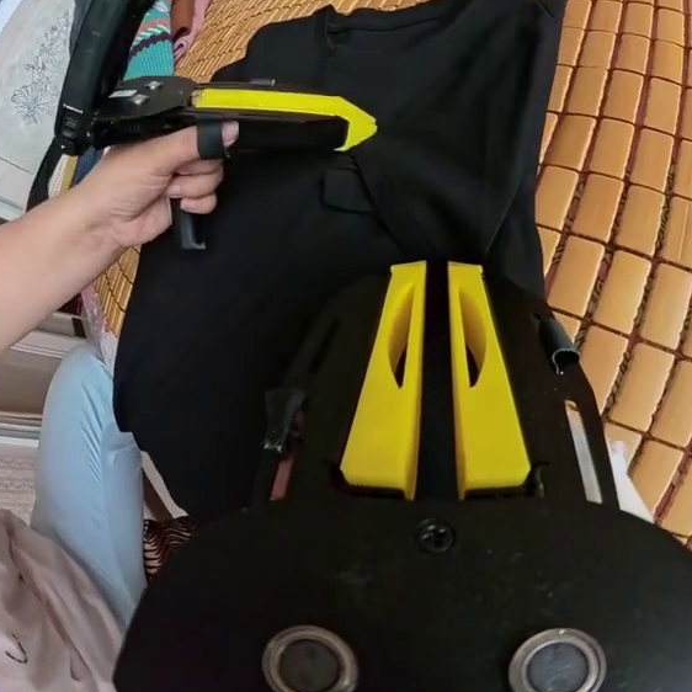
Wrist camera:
Query: Between the spot at x=520, y=95 and the spot at x=237, y=287, what's the distance?
Options: 111.8 centimeters | 238.1 centimeters | 52.5 centimeters | 24.6 centimeters
Result: 24.6 centimeters
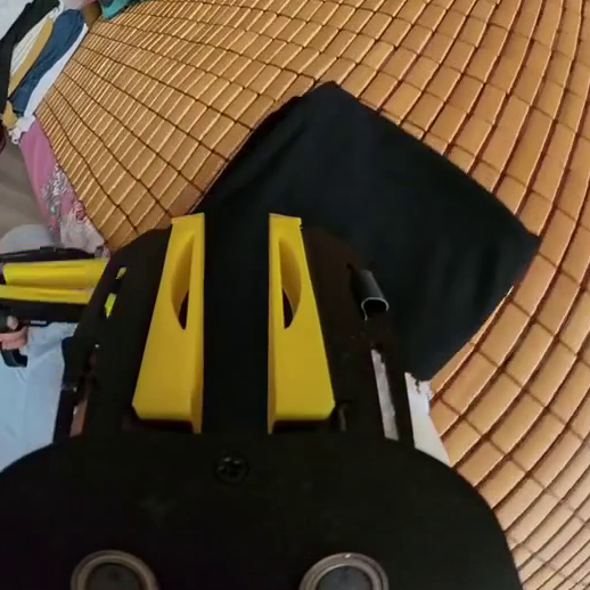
Query: Between the spot at x=370, y=250 and the spot at x=293, y=365, what's the distance?
Options: 8.4 centimeters | 4.2 centimeters | 2.1 centimeters | 16.8 centimeters
Result: 16.8 centimeters
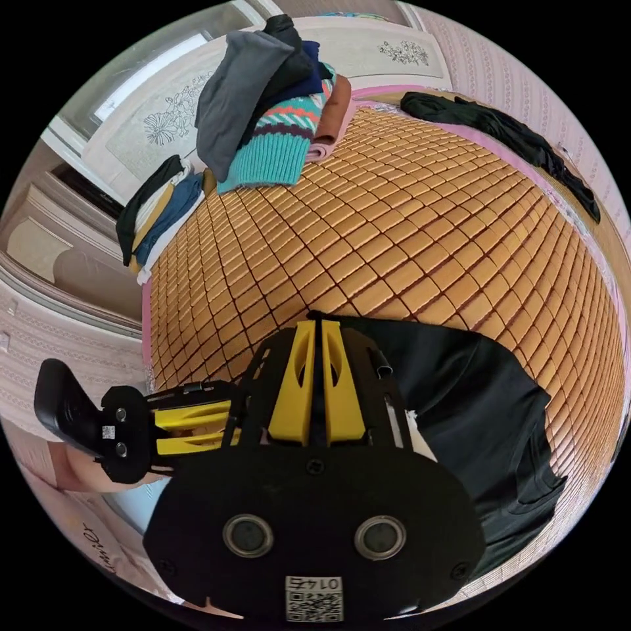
Query: Between the spot at x=370, y=404 and the spot at x=259, y=284, what's the distance?
Options: 19.8 centimeters | 9.5 centimeters | 4.6 centimeters
Result: 19.8 centimeters
